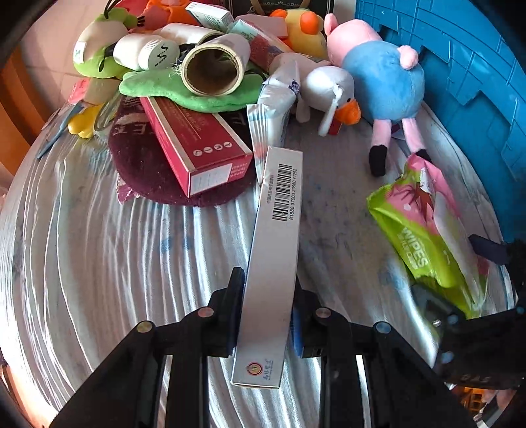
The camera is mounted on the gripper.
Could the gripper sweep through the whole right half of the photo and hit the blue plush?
Yes.

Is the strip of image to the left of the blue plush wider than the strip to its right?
Yes.

